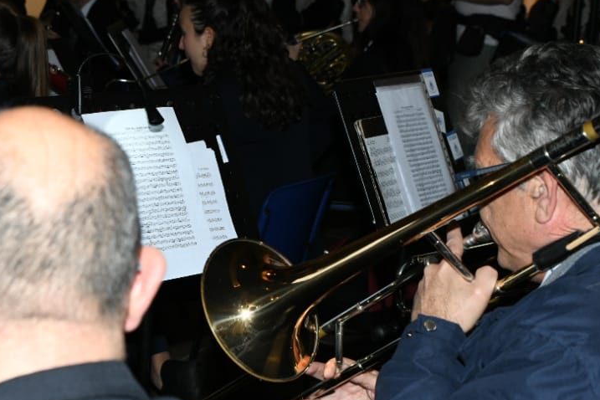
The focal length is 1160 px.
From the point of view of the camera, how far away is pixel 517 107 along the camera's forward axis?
6.24 feet

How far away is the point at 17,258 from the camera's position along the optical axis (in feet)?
3.38

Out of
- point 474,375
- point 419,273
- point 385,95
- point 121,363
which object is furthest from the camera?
point 385,95

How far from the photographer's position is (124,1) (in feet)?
29.9

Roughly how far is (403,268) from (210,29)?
79.8 inches

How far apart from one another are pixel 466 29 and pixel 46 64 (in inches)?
122

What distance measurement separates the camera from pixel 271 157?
3.91 metres

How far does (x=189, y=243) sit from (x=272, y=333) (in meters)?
0.68

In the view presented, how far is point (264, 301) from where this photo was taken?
2125 mm

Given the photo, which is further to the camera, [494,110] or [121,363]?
[494,110]

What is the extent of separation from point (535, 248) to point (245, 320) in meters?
0.55

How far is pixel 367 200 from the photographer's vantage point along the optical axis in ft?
10.0

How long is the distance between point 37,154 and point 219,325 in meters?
1.06

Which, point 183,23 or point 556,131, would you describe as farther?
point 183,23

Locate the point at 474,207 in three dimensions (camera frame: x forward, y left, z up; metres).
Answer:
(1.88, -0.28, -0.01)

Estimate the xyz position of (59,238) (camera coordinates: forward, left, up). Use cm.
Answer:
(104, 22, -4)

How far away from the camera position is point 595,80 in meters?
1.88

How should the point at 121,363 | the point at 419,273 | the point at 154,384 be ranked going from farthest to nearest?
the point at 154,384 > the point at 419,273 > the point at 121,363

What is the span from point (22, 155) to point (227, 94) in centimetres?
283

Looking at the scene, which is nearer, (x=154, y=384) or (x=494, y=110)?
(x=494, y=110)

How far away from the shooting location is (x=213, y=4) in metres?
4.01

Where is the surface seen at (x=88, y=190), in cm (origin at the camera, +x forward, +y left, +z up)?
(107, 20, 1)

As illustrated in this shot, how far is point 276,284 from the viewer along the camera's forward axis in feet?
6.99
